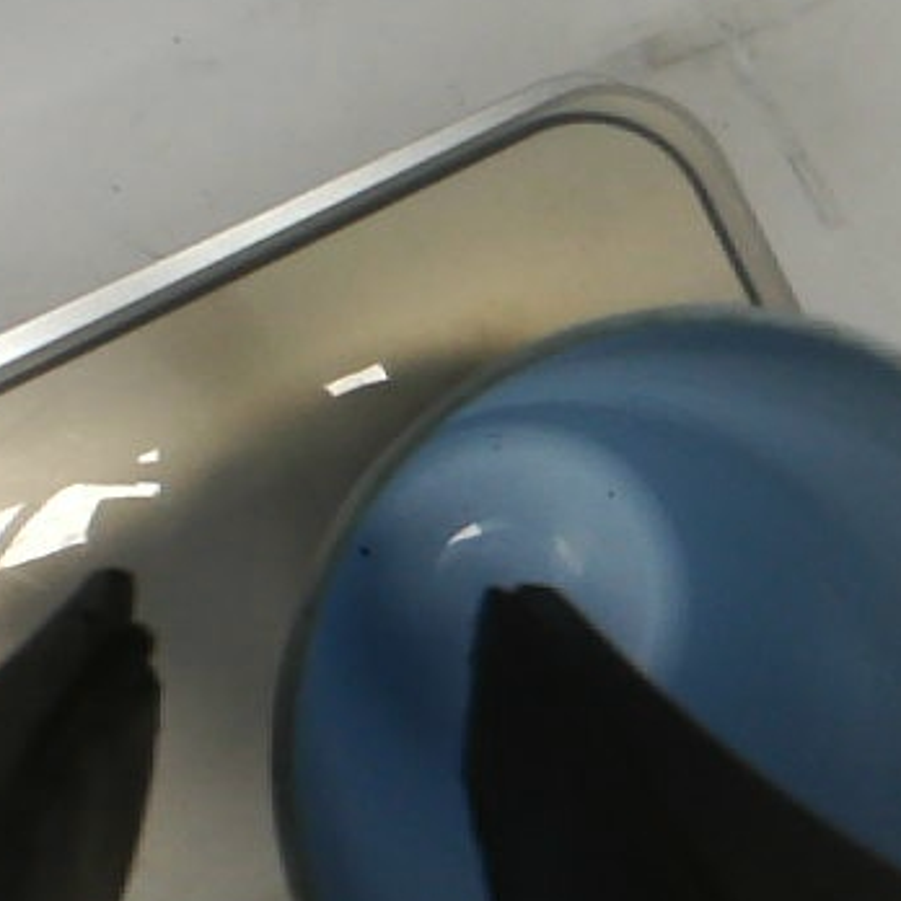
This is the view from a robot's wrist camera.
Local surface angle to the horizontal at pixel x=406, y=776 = 34°
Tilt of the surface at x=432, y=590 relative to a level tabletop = 3°
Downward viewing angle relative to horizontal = 79°
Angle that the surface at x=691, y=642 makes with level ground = 73°
